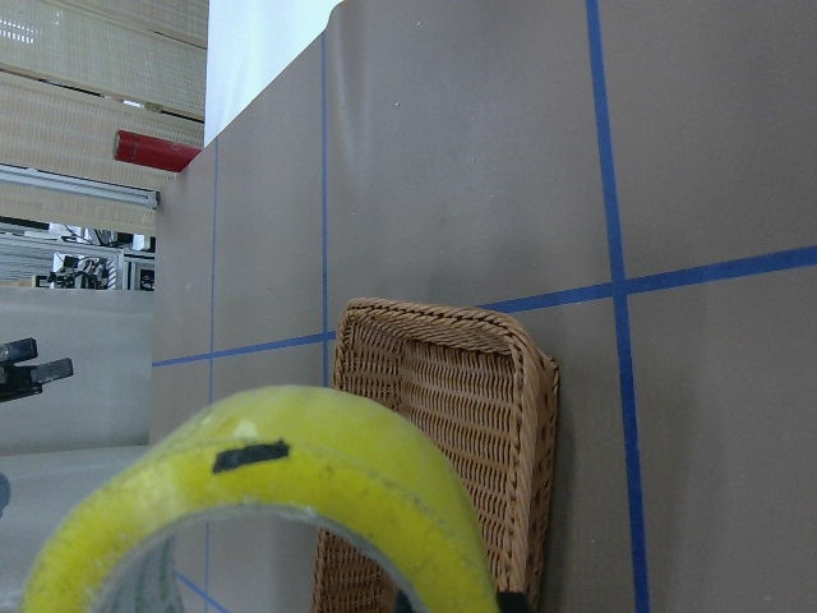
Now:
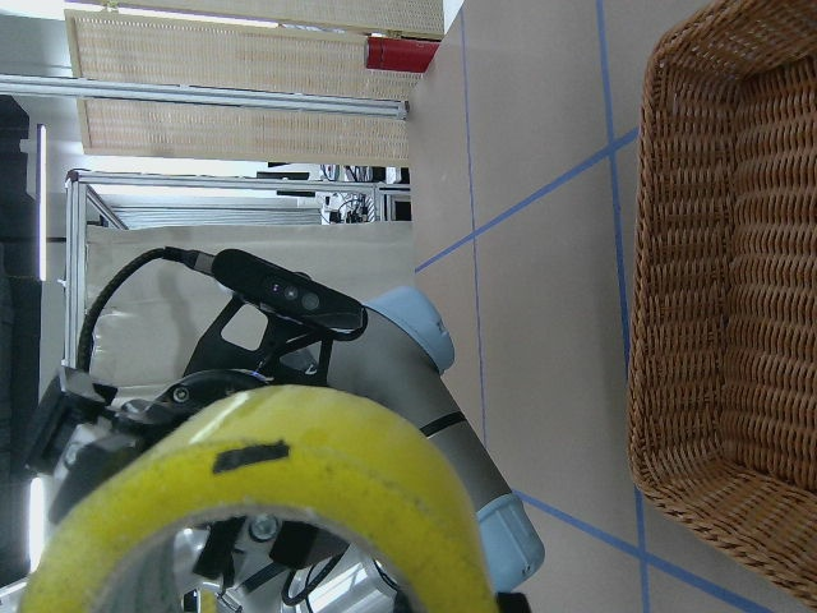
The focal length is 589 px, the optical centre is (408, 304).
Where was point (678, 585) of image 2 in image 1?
out of view
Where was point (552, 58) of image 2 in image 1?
[287, 232]
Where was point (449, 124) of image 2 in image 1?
[197, 238]
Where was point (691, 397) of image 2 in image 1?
[360, 577]
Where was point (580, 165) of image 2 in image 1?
[301, 338]
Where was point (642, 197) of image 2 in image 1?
hidden
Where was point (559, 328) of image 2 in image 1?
hidden
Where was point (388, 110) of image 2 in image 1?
[137, 198]
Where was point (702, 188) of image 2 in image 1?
hidden
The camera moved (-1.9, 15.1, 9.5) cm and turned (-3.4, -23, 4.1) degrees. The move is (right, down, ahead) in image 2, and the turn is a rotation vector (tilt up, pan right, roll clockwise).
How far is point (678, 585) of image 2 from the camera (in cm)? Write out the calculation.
In image 1: out of view, so can't triangulate
Depth by eye ≈ 51.8 cm
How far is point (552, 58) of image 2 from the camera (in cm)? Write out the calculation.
In image 1: (287, 232)
Lens distortion: small
Without the rotation = (287, 232) rotated by (3.4, 23, -4.1) degrees = (520, 196)
Disparity in y = 196 - 58 = 138 px
Pixels from centre = 196 - 304 = -108 px
Depth = (focal length * move down - pixels from centre * move ahead) / disparity = (589 * 15.1 - (-108) * 9.5) / 138 = (8893.9 - (-1026)) / 138 = 9919.9 / 138 = 71.9 cm
